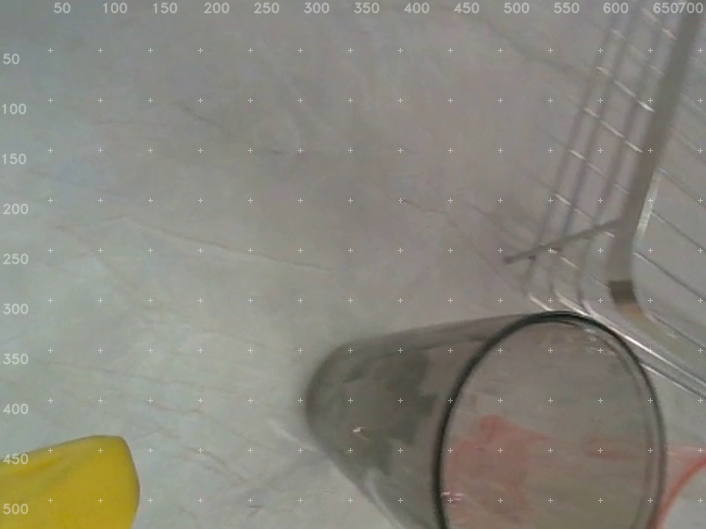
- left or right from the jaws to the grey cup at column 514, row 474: Right
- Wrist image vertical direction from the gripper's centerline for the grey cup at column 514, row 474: Down
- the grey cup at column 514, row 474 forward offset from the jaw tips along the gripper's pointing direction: 106 mm
